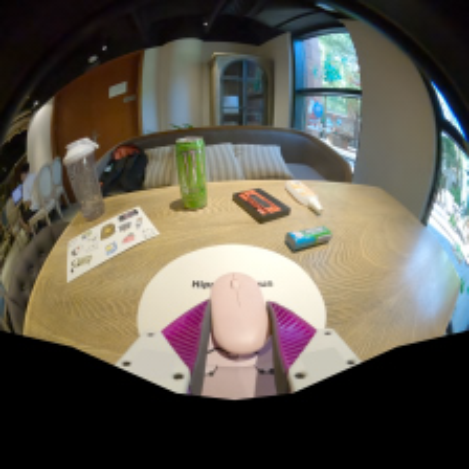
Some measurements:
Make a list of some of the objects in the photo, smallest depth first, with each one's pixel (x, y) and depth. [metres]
white round placemat: [181, 285]; 0.227 m
blue green gum pack: [300, 239]; 0.282 m
sticker sheet: [97, 246]; 0.287 m
green drink can: [189, 149]; 0.312 m
black red cassette box: [258, 204]; 0.382 m
white glue bottle: [298, 189]; 0.447 m
black backpack: [126, 174]; 0.986 m
striped pillow: [222, 166]; 1.075 m
striped pillow: [162, 170]; 1.109 m
striped pillow: [258, 162]; 1.124 m
gray sofa: [306, 158]; 1.362 m
glass door cabinet: [241, 95]; 2.010 m

